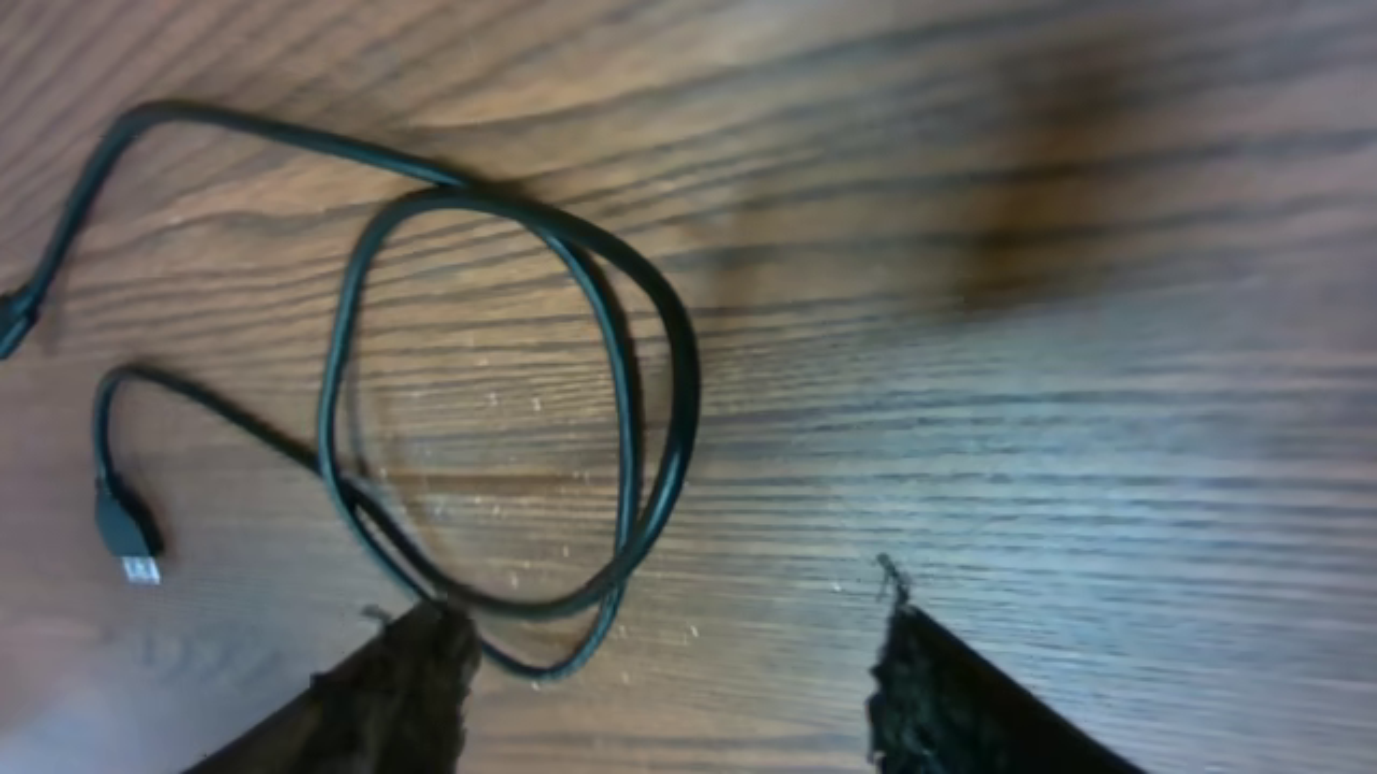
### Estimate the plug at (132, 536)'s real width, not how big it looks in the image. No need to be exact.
About 2 centimeters.

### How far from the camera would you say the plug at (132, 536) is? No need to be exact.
About 26 centimeters.

